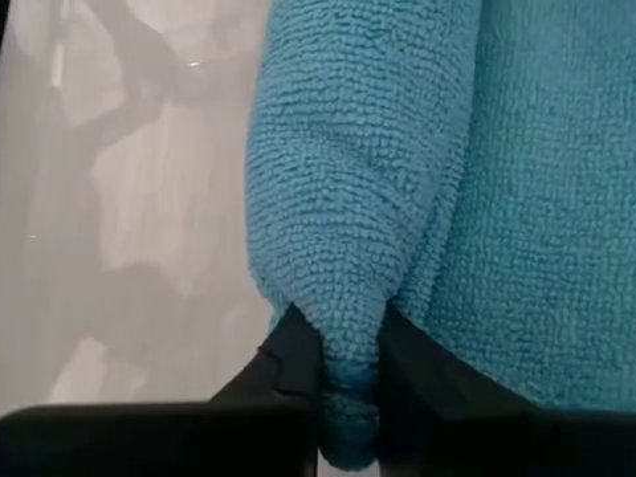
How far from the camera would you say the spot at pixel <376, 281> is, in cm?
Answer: It's 9.2 cm away.
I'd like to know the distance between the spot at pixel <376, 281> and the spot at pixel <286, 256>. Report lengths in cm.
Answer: 2.0 cm
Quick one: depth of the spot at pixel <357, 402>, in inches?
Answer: That's 3.4 in.
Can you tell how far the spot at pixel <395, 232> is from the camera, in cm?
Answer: 9.5 cm from the camera.
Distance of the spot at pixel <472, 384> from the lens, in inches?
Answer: That's 2.5 in.
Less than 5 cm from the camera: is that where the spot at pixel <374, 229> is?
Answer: No
